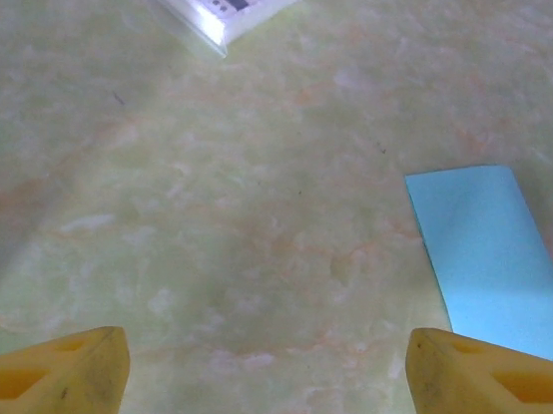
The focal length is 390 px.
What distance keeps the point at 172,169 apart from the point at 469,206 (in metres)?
0.219

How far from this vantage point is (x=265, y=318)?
228 mm

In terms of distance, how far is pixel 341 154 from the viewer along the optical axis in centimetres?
28.6

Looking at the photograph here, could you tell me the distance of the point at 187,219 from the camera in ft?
0.780

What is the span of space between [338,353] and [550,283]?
0.176 m

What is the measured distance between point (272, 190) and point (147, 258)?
9.0 centimetres

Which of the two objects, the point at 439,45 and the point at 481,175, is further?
the point at 439,45

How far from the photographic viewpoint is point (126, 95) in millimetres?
259

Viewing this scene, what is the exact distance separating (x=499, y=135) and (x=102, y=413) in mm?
358

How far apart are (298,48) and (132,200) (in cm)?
18.3

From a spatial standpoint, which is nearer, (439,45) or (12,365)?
(12,365)

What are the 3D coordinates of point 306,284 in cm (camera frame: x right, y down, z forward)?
(1.8, 4.8, 24.2)

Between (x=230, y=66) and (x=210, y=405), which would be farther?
(x=230, y=66)

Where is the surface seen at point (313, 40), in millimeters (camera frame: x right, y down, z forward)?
(31, -138, 324)

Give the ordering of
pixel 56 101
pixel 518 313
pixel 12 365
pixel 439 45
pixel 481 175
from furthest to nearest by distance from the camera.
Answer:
1. pixel 439 45
2. pixel 481 175
3. pixel 518 313
4. pixel 56 101
5. pixel 12 365

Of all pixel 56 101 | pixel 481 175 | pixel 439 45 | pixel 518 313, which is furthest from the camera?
pixel 439 45

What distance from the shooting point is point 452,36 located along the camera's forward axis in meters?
0.373

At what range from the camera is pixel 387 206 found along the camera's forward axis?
280 millimetres

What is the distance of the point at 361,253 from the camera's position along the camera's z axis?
0.260m

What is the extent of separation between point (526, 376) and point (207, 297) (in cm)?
17.5

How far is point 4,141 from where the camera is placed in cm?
22.6

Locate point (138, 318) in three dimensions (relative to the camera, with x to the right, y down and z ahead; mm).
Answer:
(-75, 60, 210)

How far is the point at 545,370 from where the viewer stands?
72 mm
